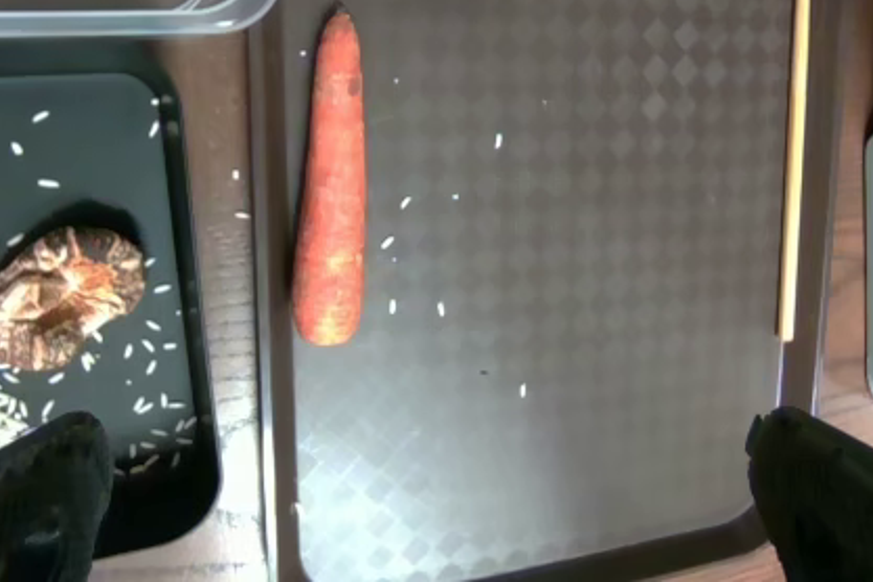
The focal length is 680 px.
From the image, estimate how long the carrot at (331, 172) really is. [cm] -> 13.8cm.
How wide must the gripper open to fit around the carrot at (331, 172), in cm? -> 2.6cm.
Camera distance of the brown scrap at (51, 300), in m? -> 0.250m.
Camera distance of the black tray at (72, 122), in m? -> 0.259m.
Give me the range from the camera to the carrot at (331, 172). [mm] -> 277mm.
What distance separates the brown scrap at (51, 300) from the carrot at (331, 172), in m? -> 0.114m.
